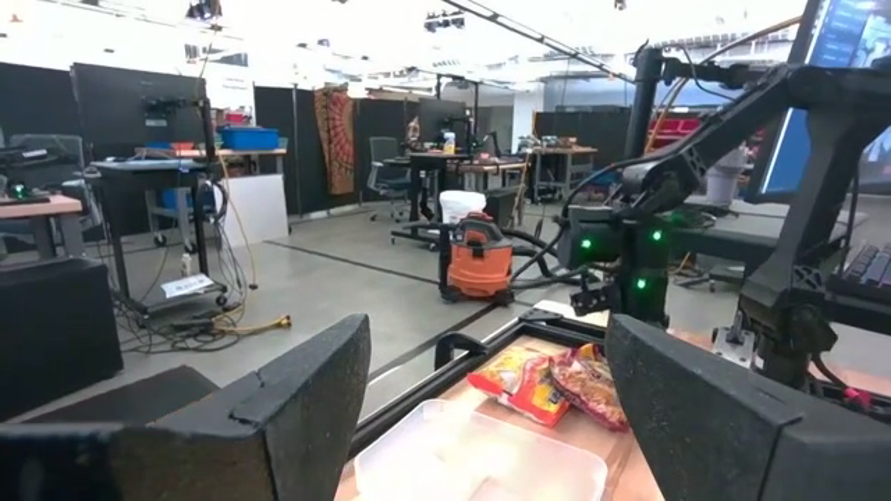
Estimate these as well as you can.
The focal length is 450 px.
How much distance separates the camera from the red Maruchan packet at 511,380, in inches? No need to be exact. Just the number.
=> 22
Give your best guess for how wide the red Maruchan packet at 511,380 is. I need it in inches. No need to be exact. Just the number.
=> 4
